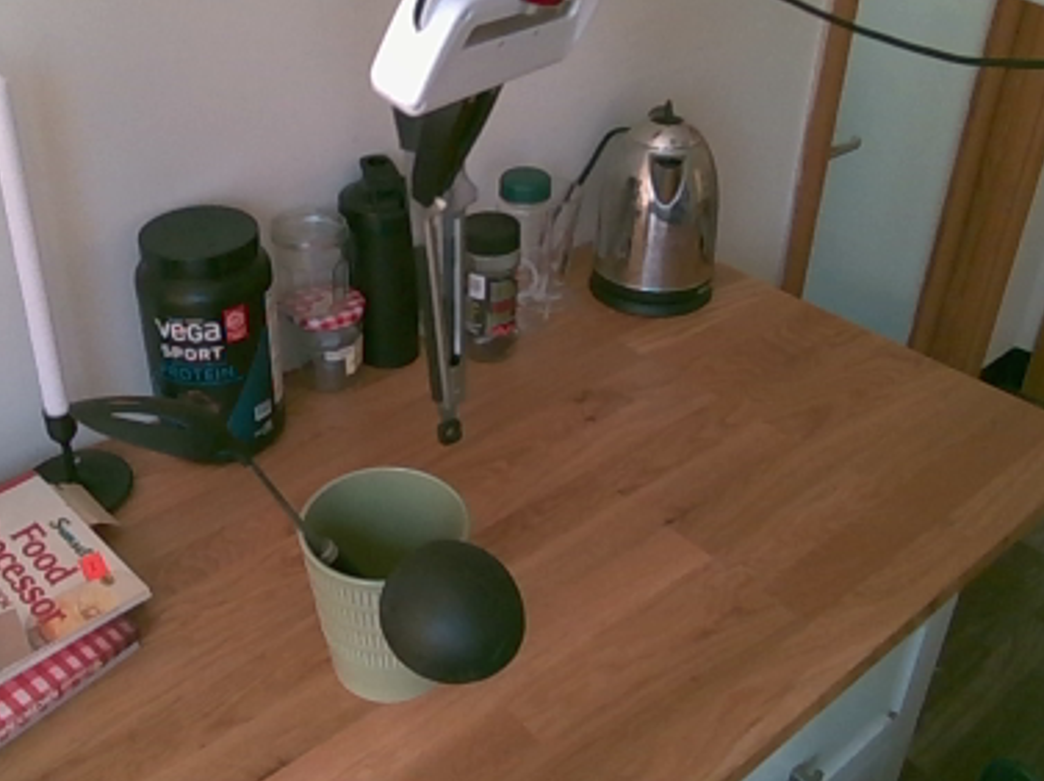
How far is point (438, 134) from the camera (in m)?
0.712
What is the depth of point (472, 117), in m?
0.705
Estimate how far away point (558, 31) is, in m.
0.709
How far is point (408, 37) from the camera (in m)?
0.600
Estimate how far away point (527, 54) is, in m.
0.692
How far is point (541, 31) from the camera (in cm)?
68.8
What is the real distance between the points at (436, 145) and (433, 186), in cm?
3.2
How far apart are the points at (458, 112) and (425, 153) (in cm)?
4.6
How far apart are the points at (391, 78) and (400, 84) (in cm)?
0.6
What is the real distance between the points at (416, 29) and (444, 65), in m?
0.027
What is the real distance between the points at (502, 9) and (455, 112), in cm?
8.5
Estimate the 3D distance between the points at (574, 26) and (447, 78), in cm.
14.6
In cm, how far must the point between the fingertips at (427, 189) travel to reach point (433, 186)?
1.5
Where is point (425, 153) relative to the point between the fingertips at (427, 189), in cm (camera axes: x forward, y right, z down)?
-2.4, -0.3, -2.1
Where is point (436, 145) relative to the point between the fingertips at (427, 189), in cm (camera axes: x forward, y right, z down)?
-3.4, 0.4, -2.5
